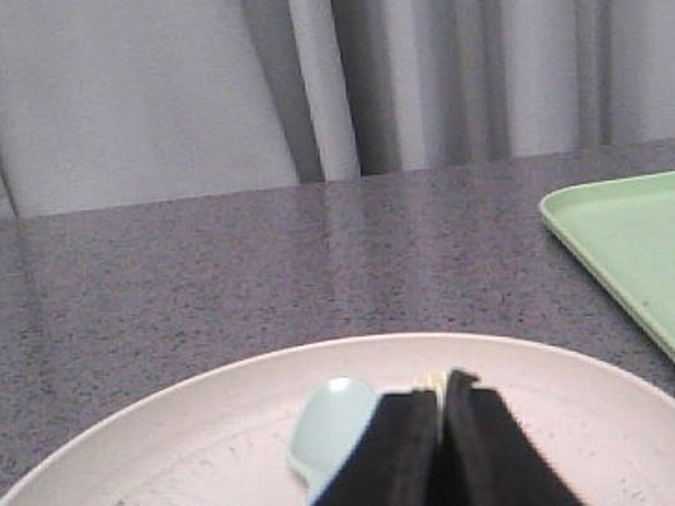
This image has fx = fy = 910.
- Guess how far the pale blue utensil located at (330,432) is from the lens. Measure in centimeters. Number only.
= 30.7
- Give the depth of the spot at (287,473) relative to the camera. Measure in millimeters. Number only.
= 306
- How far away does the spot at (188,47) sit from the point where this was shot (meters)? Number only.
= 0.623
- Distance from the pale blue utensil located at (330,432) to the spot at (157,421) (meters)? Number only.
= 0.058
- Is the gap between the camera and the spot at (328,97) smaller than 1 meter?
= Yes.
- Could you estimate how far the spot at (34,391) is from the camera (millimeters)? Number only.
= 399
